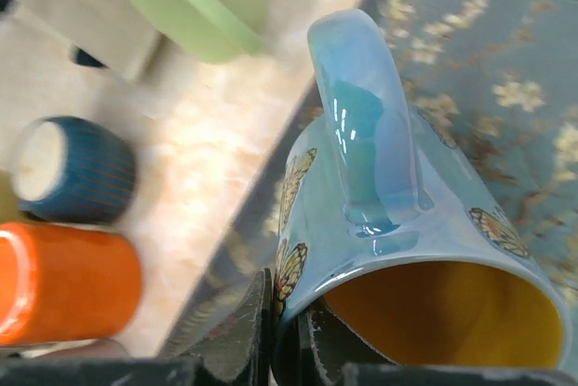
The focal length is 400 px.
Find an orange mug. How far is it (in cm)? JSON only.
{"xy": [52, 275], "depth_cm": 26.2}
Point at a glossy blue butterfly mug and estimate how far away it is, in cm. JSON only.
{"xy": [74, 167], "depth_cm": 29.1}
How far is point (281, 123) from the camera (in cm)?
28.4
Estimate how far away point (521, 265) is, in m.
0.10
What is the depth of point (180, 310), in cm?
27.7
